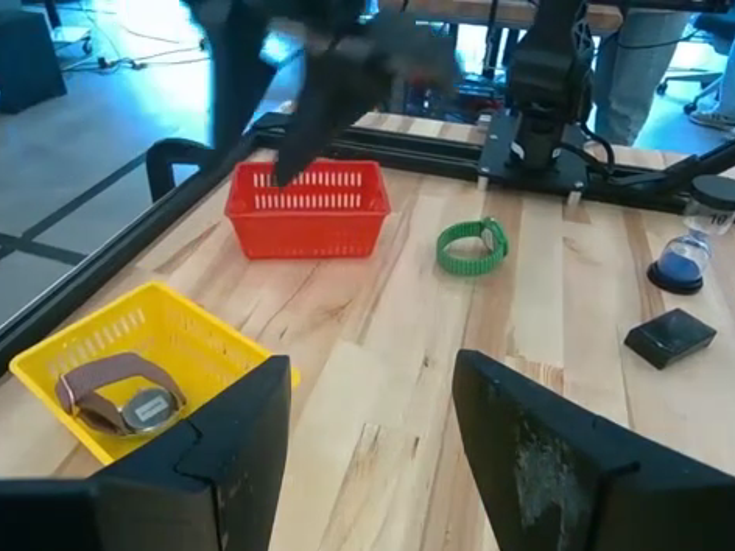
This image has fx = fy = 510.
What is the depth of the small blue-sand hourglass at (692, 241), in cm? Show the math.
Physical span ~ 10.7 cm
Edge pixels: (664, 288), (731, 179)
Span in pixels = sqrt((731 - 664)**2 + (288 - 179)**2) = 128 px
Distance = focal length * physical span / span in pixels = 510 * 10.7 / 128 = 42.6 cm
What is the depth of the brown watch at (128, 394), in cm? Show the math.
Physical span ~ 6.6 cm
Edge pixels: (67, 411), (175, 382)
Span in pixels = sqrt((175 - 67)**2 + (411 - 382)**2) = 112 px
Distance = focal length * physical span / span in pixels = 510 * 6.6 / 112 = 30.1 cm
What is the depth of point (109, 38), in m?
4.349
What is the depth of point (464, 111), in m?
2.738
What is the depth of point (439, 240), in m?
0.502
